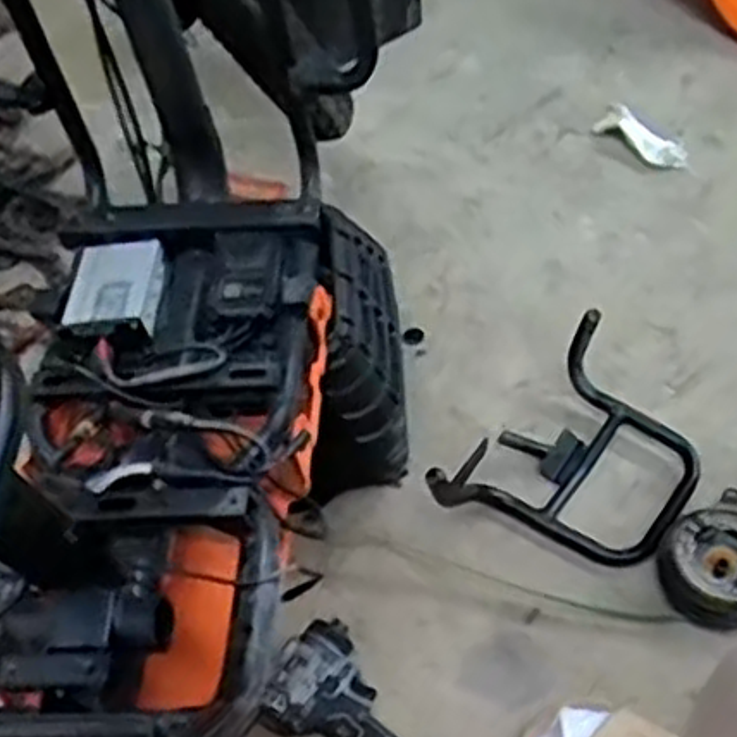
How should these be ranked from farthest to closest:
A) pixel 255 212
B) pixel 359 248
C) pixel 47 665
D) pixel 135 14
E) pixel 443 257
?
pixel 443 257
pixel 359 248
pixel 255 212
pixel 135 14
pixel 47 665

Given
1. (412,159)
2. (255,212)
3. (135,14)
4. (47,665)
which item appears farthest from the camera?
(412,159)

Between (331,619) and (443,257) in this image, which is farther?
(443,257)

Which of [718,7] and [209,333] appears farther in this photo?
[718,7]

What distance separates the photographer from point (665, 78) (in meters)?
1.260

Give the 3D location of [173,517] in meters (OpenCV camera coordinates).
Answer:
(-0.138, 0.108, 0.753)

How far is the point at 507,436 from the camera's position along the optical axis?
3.454 ft

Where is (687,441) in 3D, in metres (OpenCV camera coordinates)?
(0.334, 0.075, 1.035)

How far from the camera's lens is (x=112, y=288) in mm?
888

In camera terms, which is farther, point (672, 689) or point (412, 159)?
point (412, 159)

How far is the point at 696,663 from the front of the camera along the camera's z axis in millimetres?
912

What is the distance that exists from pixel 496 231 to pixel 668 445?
13.75 inches

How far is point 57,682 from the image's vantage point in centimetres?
66.6

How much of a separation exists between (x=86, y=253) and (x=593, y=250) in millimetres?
568

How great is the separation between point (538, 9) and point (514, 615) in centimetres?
83.9

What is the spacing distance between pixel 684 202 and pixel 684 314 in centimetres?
15.0

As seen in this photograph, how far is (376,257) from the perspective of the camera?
3.445 feet

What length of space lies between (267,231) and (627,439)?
17.28 inches

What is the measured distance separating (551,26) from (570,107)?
0.139 m

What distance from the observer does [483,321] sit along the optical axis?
119.3cm

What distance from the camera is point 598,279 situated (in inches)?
46.04

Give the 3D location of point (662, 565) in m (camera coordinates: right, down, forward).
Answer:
(0.286, 0.191, 0.955)

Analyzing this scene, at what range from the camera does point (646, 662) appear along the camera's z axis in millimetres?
922
